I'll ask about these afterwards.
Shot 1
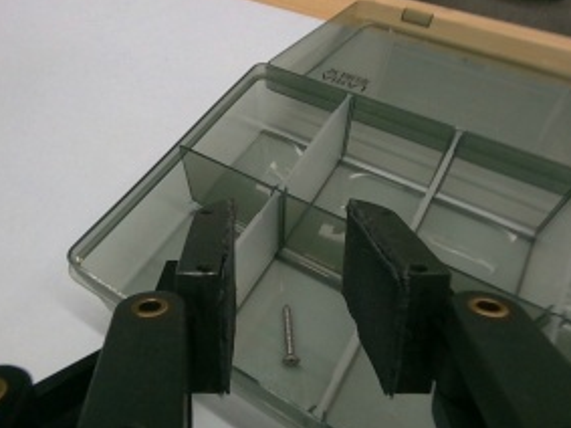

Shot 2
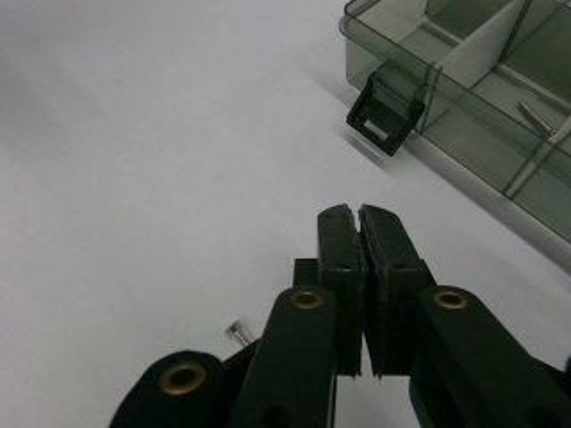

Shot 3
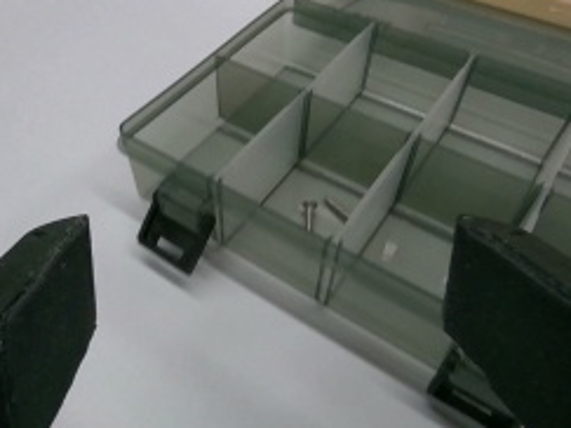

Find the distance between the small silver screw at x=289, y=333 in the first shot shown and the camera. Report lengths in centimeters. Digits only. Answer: 17.0
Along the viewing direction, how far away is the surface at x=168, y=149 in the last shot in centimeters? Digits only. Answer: 22.8
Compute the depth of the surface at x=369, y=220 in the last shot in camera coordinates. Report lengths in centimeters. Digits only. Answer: 19.9
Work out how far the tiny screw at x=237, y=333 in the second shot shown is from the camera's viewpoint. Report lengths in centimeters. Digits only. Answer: 14.5
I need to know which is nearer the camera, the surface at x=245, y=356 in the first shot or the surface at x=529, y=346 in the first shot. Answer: surface at x=529, y=346 in the first shot
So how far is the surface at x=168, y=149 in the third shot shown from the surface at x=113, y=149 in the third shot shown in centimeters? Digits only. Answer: 3.7
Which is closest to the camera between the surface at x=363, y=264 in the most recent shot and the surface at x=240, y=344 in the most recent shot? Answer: surface at x=363, y=264 in the most recent shot
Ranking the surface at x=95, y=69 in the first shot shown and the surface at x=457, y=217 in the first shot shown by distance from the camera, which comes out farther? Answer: surface at x=95, y=69 in the first shot shown
